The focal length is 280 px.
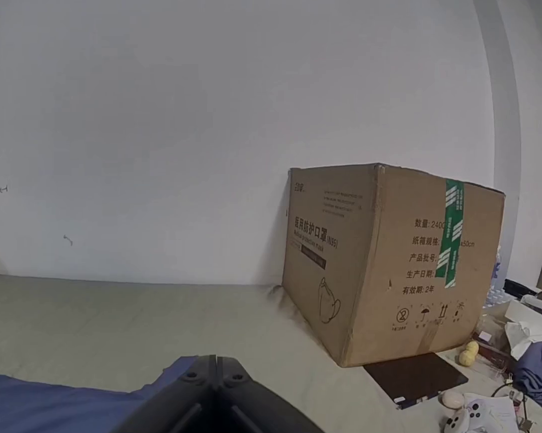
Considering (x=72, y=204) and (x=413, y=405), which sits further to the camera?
(x=72, y=204)

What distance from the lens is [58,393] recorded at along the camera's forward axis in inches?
14.46

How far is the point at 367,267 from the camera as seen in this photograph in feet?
2.016

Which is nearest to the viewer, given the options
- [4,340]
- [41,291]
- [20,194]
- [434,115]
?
[4,340]

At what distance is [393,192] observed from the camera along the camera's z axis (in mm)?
603

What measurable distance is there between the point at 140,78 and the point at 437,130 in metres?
1.434

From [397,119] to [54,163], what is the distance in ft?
5.057

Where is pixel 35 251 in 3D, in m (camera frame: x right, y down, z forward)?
(-0.997, 0.136, 0.919)

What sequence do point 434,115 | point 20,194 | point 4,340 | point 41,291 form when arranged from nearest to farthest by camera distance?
point 4,340 < point 41,291 < point 20,194 < point 434,115

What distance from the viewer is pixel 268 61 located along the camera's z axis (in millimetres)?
1085

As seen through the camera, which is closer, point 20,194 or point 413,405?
point 413,405

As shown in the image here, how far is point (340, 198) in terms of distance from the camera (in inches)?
29.81

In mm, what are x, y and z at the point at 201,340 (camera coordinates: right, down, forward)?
(-176, 330, 692)

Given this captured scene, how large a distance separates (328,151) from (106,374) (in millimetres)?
1125

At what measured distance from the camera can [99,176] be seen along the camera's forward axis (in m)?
0.972

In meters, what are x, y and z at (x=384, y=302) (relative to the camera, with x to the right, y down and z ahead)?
(0.279, 0.198, 0.637)

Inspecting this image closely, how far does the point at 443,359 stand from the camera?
678 mm

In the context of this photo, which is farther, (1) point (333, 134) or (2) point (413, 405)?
(1) point (333, 134)

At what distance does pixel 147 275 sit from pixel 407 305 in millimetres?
949

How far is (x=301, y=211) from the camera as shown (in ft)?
3.418

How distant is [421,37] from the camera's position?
1.247 m

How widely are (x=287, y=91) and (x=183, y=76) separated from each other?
1.376 feet

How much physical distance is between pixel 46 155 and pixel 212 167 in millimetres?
702
